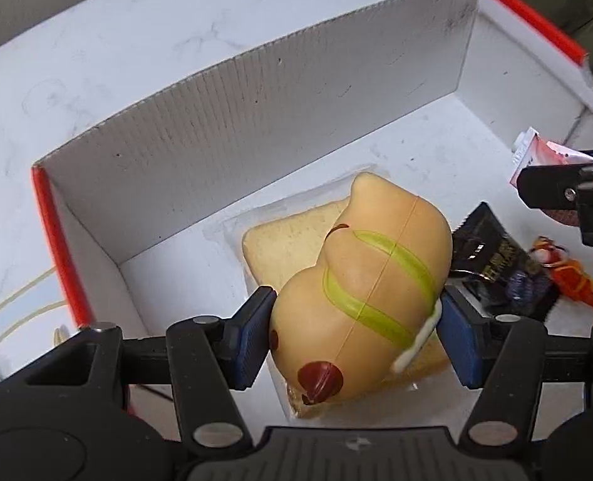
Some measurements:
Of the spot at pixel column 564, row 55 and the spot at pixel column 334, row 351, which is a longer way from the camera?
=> the spot at pixel column 564, row 55
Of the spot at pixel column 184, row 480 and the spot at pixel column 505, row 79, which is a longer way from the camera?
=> the spot at pixel column 505, row 79
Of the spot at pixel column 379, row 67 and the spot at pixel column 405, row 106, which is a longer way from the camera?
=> the spot at pixel column 405, row 106
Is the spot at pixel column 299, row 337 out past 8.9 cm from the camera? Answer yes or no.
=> yes
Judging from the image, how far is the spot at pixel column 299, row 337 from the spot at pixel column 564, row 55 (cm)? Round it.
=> around 21 cm
